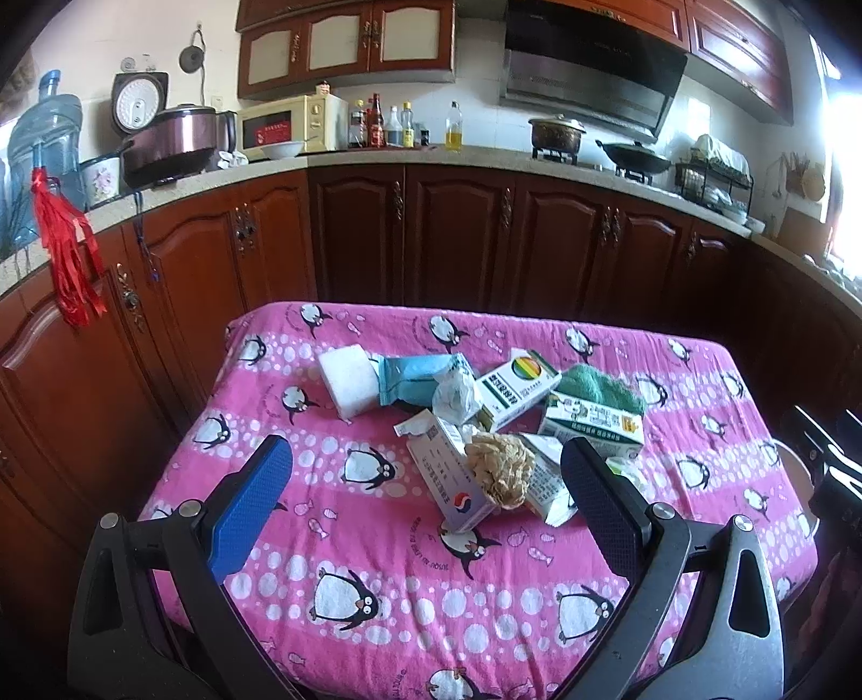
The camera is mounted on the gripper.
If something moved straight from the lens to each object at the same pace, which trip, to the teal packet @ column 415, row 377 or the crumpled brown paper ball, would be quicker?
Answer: The crumpled brown paper ball
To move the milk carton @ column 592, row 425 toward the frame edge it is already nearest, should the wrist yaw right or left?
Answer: Left
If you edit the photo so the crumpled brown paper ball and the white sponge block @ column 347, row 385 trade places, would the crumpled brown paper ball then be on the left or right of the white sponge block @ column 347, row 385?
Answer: Left
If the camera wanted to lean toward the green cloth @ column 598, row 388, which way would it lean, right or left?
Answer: Right
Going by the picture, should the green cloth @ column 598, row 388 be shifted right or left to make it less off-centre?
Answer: Left
